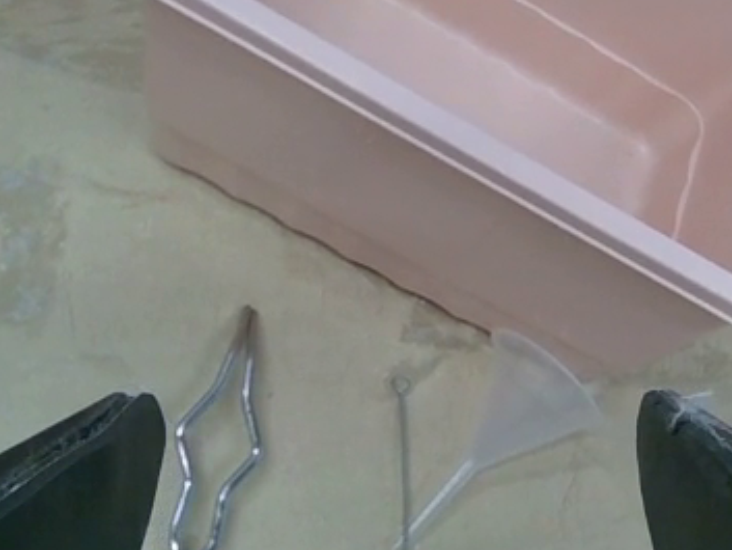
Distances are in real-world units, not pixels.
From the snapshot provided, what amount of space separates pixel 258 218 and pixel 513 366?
14.0 cm

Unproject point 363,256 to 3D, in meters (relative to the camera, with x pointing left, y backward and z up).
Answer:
(0.000, -0.413, 0.009)

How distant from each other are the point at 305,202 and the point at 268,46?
0.11 m

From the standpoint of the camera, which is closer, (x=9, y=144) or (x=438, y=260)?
(x=438, y=260)

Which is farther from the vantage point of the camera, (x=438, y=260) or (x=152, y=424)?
(x=438, y=260)

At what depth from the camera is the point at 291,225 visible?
0.42m

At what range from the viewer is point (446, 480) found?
0.40 meters

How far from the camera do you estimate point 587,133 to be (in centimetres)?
50.1

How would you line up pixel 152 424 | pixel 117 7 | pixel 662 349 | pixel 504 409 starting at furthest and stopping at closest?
1. pixel 117 7
2. pixel 504 409
3. pixel 662 349
4. pixel 152 424

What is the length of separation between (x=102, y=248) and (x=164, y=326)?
0.147ft

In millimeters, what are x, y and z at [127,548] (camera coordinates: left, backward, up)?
(35, -136, -41)

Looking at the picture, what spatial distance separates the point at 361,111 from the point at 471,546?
0.660 ft

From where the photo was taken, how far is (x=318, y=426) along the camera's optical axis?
39.0cm

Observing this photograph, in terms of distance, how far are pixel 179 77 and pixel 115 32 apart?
12.4 cm

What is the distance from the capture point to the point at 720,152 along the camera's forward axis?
443 millimetres

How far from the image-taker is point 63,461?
113mm

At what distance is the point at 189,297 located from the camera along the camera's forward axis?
398mm

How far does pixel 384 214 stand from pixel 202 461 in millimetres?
125

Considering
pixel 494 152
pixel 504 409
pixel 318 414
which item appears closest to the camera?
pixel 494 152

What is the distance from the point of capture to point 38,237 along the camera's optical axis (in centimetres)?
39.0

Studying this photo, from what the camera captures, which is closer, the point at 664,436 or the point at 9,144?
the point at 664,436

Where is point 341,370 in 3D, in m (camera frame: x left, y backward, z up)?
(0.010, -0.405, -0.043)

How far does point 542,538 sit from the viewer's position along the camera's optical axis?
398mm
